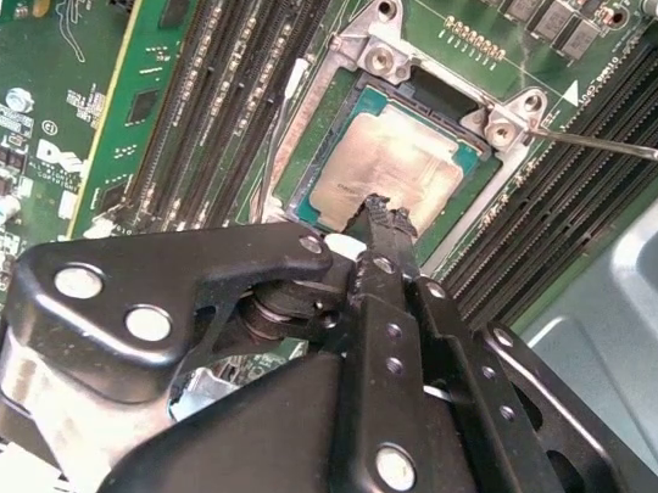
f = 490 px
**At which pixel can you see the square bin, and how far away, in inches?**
I don't see any square bin in this image.

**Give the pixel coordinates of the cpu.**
x=390, y=167

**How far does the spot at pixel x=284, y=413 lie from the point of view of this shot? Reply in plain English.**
Depth: 2.7 inches.

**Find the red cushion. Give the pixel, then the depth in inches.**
I can't see the red cushion here.

